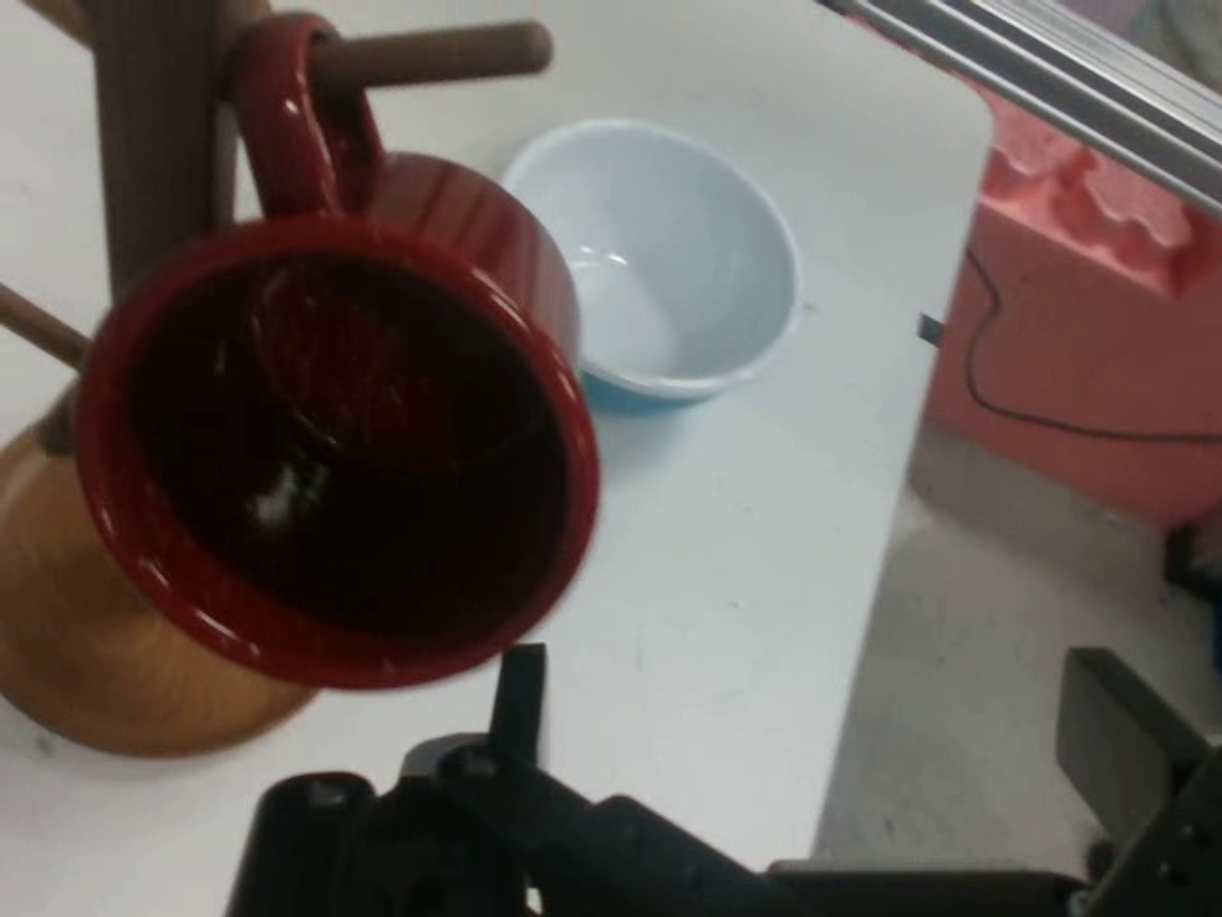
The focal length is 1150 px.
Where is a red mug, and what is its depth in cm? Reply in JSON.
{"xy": [337, 453], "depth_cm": 31.0}
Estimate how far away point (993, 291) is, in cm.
118.7
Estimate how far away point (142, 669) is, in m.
0.420
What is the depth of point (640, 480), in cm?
53.9
